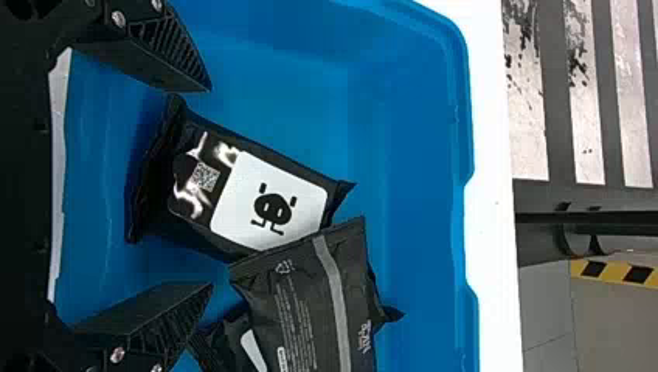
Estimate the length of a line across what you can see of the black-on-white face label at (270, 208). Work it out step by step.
Actual size ≈ 5.2 cm
Endpoints: (254, 248), (286, 173)
Size in pixels = √((286 − 254)² + (248 − 173)²) = 82 px
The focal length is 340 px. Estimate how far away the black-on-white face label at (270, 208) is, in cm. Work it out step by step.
Depth = focal length × actual size / size in pixels = 340 × 5.2 / 82 = 21.6 cm
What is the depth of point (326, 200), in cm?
23.1
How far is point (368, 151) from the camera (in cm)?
28.9
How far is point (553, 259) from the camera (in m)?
1.855
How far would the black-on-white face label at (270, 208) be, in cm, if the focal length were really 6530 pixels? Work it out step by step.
Depth = focal length × actual size / size in pixels = 6530 × 5.2 / 82 = 414.1 cm
